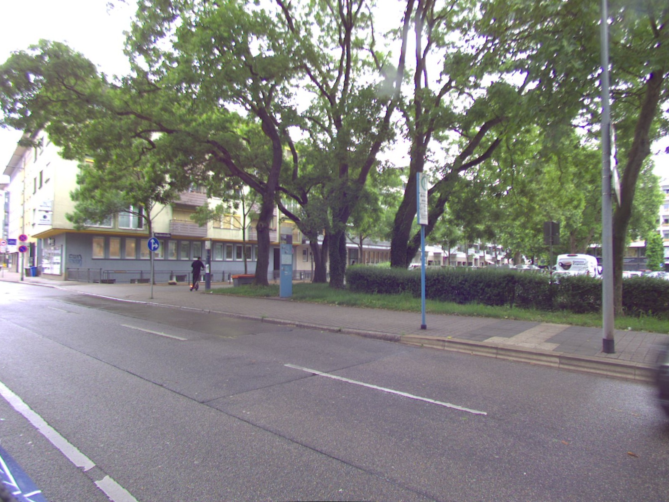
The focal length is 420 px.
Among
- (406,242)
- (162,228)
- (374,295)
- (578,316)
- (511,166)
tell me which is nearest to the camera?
(578,316)

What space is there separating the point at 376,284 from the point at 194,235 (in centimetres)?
2659

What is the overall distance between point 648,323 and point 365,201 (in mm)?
11834

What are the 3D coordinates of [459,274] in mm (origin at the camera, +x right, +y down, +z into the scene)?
(4361, 795, 14608)

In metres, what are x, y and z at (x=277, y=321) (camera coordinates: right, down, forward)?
(-1.53, 1.84, 11.26)

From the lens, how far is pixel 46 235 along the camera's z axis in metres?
33.6

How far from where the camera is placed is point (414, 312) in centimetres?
1227

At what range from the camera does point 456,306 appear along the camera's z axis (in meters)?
12.8

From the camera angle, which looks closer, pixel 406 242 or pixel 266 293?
pixel 266 293

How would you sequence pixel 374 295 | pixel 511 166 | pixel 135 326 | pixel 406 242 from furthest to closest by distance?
pixel 511 166
pixel 406 242
pixel 374 295
pixel 135 326

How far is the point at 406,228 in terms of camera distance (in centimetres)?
2129

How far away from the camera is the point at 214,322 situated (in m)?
11.5

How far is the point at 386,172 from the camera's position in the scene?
2310 cm

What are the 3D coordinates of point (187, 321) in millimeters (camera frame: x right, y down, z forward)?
(-4005, 1885, 11345)

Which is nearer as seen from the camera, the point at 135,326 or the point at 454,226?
the point at 135,326

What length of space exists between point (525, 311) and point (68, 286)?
2601 cm

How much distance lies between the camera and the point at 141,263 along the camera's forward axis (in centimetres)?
3635

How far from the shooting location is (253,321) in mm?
11409

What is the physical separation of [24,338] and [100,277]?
28645mm

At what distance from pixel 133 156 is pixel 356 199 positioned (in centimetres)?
1172

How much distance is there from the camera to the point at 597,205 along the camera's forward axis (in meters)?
56.9

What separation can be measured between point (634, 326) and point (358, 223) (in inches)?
676

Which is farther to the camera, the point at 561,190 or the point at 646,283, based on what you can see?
the point at 561,190
